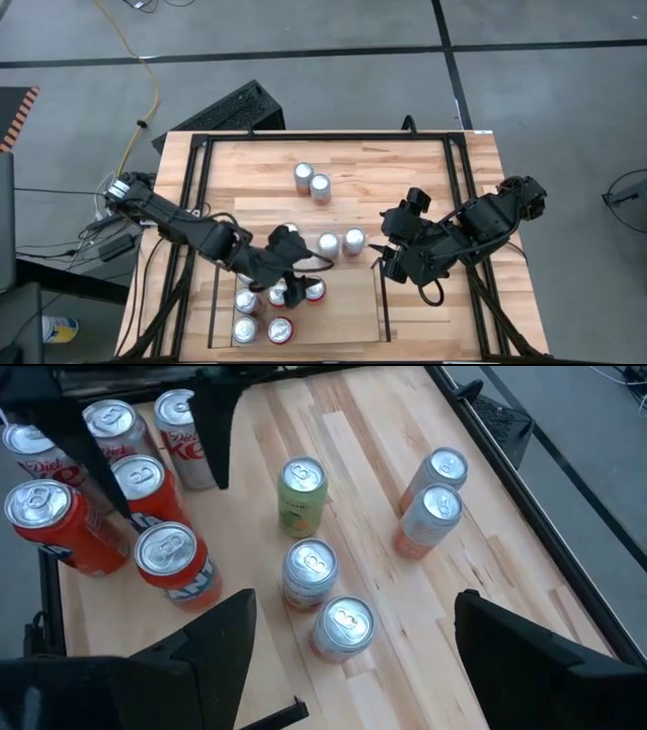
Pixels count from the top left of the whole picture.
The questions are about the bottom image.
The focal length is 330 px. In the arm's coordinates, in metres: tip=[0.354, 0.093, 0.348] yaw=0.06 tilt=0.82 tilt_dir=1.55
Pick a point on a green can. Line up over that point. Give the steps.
Green can: at (304, 487)
Where the gripper would land: (314, 681)
Gap right in the image: about -0.022 m
Gap up in the image: about 0.215 m
Image right, in the arm's axes = (cos(yaw), sin(yaw)) = (cos(0.06), sin(0.06)) = (0.998, 0.060)
Image up, in the arm's axes = (-sin(yaw), cos(yaw)) = (-0.060, 0.998)
Move = gap right * image right + gap up * image up = -0.022 * (0.998, 0.060) + 0.215 * (-0.060, 0.998) = (-0.035, 0.213) m
New position = tip + move = (0.354, 0.093) + (-0.035, 0.213) = (0.319, 0.306) m
Distance to move = sqrt((-0.035)^2 + 0.213^2) = 0.216 m
Already lined up (within 0.02 m)? 0.216 >= 0.02, so no
